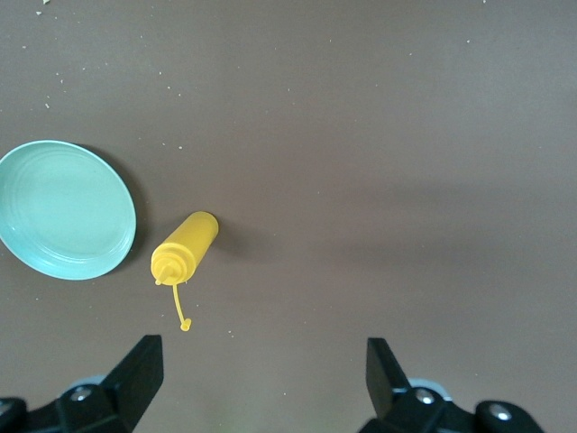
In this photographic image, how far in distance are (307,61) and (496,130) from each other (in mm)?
268

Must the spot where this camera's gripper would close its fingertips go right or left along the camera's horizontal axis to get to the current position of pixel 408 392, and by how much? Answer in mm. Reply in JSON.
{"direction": "right", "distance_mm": 47}

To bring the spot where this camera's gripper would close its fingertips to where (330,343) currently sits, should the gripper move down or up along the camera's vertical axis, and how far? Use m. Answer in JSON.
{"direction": "down", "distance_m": 0.142}

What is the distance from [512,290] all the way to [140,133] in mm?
595

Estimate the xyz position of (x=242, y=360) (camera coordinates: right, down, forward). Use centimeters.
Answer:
(-8.0, 23.4, 57.3)

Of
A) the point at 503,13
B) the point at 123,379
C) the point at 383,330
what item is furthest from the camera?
the point at 383,330

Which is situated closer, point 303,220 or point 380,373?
point 380,373

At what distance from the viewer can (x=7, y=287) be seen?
1.750 ft

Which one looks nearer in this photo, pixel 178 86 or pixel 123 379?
pixel 123 379

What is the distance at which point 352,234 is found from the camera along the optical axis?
50.6 centimetres

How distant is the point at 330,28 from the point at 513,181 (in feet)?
1.071

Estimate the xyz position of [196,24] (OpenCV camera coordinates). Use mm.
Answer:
(-116, -239, 427)

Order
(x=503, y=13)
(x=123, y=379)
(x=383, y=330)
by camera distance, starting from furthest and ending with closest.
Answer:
(x=383, y=330) → (x=503, y=13) → (x=123, y=379)

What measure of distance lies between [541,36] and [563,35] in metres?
0.027

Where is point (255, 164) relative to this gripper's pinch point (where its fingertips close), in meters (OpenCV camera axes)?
(-0.037, -0.133, 0.314)

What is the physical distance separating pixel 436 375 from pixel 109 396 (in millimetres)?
597

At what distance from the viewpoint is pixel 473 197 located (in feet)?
1.613

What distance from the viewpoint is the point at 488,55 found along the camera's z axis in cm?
43.9

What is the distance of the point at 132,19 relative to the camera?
0.426 metres

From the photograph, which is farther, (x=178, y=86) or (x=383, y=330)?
(x=383, y=330)

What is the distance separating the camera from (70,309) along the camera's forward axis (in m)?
0.545

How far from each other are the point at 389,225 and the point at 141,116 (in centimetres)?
37.2

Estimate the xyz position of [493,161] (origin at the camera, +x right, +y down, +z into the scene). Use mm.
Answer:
(279, -79, 477)

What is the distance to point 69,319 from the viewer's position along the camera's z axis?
0.551 metres

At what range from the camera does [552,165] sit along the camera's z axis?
1.572 feet

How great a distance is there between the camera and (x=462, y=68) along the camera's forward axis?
44.3cm

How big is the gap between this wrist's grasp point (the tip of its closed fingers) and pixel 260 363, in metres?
0.451
